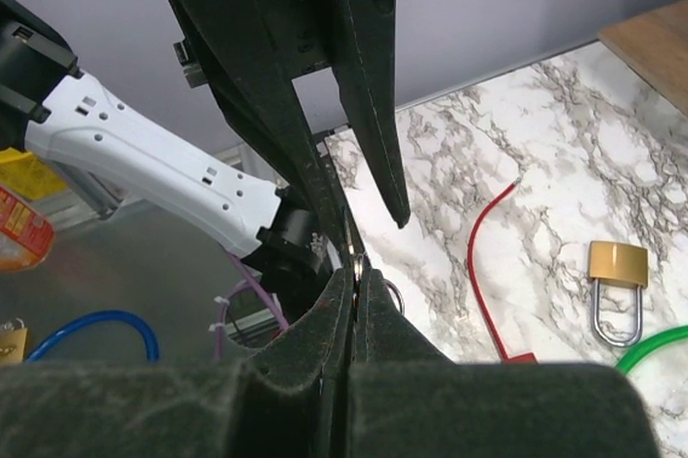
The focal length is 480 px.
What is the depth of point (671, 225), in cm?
52.6
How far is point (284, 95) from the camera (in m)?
0.15
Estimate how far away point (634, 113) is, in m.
0.63
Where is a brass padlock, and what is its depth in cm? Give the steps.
Position in the image: (620, 264)
Edge pixels: (592, 294), (641, 294)
Span in pixels = 641 − 592 = 49 px
Actual span ≈ 4.8 cm
Depth = focal length × actual span / span in pixels = 480 × 4.8 / 49 = 47.0 cm
